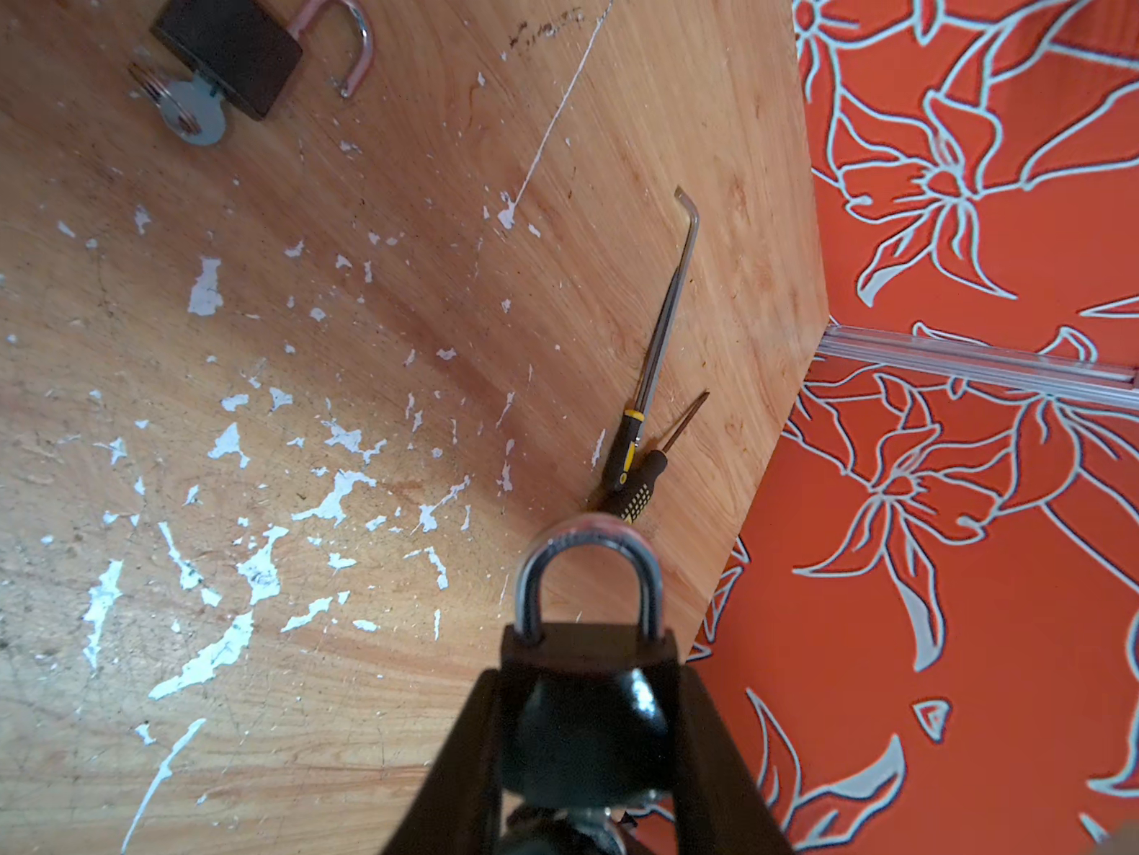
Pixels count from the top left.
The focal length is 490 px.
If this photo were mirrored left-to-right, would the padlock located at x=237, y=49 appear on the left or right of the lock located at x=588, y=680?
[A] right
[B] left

A

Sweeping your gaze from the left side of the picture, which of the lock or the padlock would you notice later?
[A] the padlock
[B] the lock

B

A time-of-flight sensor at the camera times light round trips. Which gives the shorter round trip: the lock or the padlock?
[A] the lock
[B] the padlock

A

